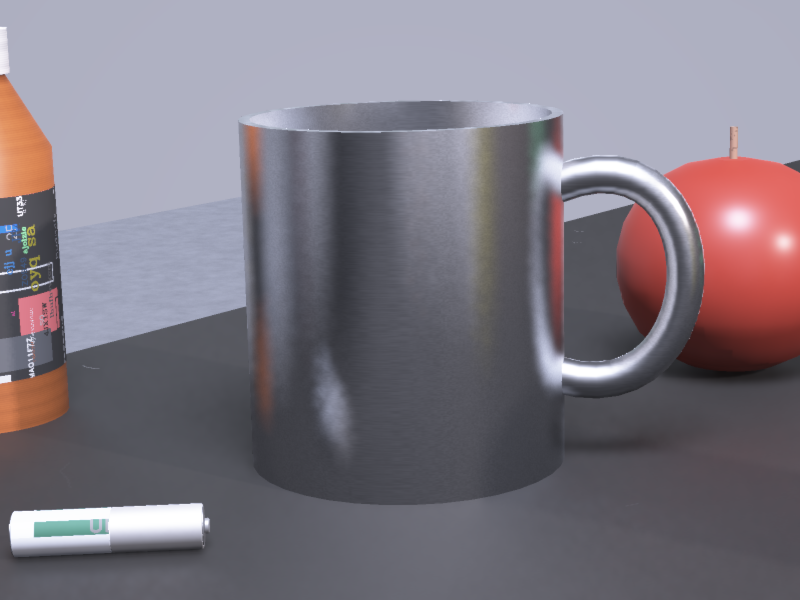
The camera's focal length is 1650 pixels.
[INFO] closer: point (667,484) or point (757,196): point (667,484)
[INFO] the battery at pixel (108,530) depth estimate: 0.378 metres
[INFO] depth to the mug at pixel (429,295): 0.401 metres
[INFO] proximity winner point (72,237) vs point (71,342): point (71,342)
